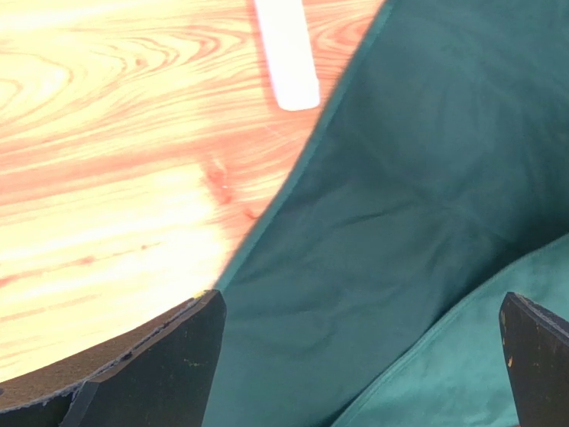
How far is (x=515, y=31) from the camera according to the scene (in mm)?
386

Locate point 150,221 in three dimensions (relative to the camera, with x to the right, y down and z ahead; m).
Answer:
(-0.092, 0.006, 0.367)

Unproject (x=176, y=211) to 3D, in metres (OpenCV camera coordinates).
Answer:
(-0.074, -0.001, 0.369)

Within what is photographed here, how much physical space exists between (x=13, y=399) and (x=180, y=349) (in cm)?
4.4

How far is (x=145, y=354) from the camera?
0.325ft

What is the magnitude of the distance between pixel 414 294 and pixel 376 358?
2.27 inches

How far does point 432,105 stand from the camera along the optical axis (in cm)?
38.1

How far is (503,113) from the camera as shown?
38.4cm

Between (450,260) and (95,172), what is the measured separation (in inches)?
10.55

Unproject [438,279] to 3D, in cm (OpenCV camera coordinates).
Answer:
(12.2, 5.2, 37.7)

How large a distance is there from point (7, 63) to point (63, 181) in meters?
0.085

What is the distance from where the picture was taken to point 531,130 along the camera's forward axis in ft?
1.263

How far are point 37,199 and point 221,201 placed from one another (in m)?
0.120

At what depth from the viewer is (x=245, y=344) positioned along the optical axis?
0.367 meters

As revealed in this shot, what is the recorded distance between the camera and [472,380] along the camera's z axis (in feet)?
1.237

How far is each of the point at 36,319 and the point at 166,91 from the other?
18.0cm

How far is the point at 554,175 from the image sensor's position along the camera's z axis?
385 millimetres

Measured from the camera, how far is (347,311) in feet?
1.223
